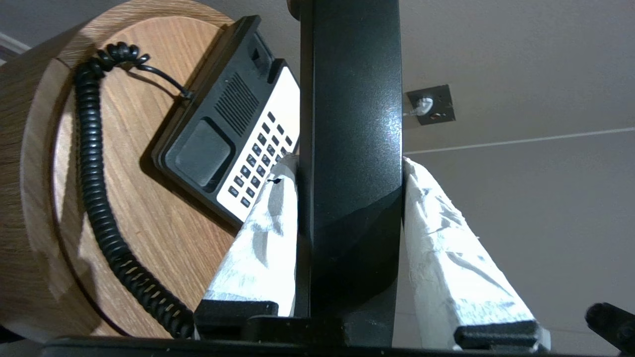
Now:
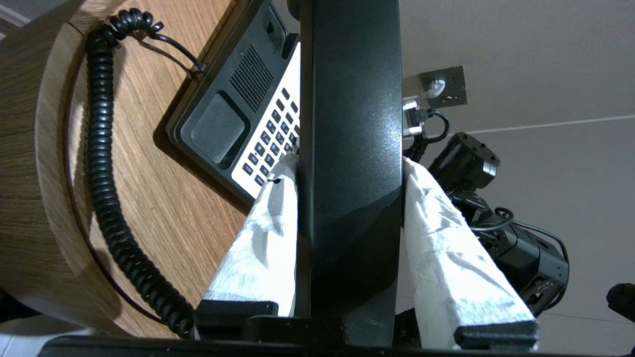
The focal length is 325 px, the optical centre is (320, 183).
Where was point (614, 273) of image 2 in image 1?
[604, 287]
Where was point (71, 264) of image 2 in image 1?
[53, 290]
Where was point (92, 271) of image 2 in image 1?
[74, 296]
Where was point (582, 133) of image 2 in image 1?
[568, 147]
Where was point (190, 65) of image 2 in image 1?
[177, 92]
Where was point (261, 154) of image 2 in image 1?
[247, 177]
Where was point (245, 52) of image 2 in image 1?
[230, 79]
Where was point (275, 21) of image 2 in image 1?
[260, 48]
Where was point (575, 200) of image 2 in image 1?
[563, 213]
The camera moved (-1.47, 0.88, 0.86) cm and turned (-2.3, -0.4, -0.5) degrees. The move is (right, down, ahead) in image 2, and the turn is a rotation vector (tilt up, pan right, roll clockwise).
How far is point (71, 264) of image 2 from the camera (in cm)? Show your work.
In image 1: (53, 290)
Lens distortion: small
Without the rotation = (53, 290) rotated by (2.3, 0.4, 0.5) degrees = (59, 273)
Shift in x = 59 - 71 = -12 px
Pixels from centre = 59 - 320 = -261 px
Depth = (focal length * move right - pixels from centre * move ahead) / shift = (325 * (-1.47) - (-261) * 0.86) / (-12) = (-477.75 - (-224.46)) / (-12) = -253.29 / (-12) = 21.1 cm
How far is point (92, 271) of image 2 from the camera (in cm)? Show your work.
In image 1: (74, 296)
Lens distortion: small
Without the rotation = (74, 296) rotated by (2.3, 0.4, 0.5) degrees = (80, 279)
Shift in x = 80 - 92 = -12 px
Pixels from centre = 80 - 320 = -240 px
Depth = (focal length * move right - pixels from centre * move ahead) / shift = (325 * (-1.47) - (-240) * 0.86) / (-12) = (-477.75 - (-206.4)) / (-12) = -271.35 / (-12) = 22.6 cm
